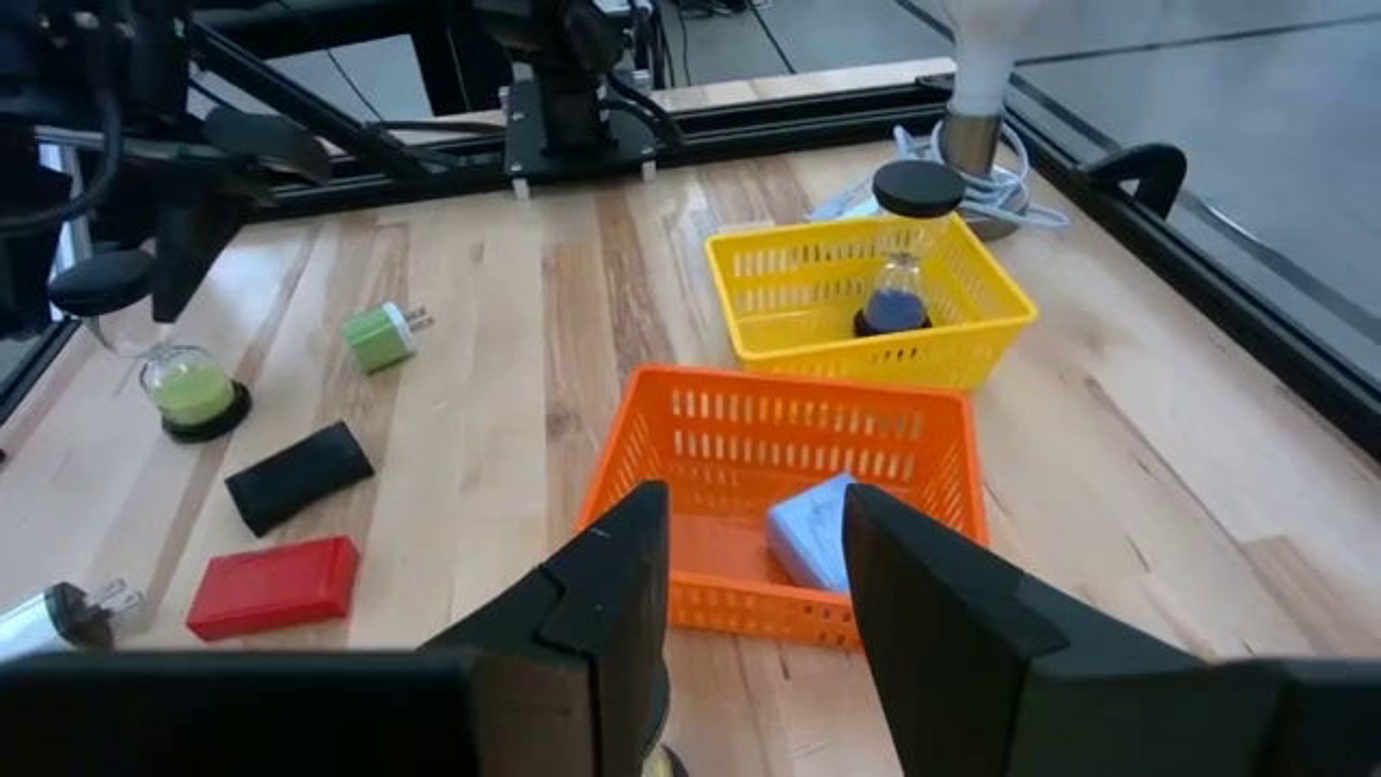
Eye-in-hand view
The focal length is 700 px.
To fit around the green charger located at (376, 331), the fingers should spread 0.03 metres.
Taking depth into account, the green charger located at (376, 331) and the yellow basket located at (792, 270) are 0.25 metres apart.
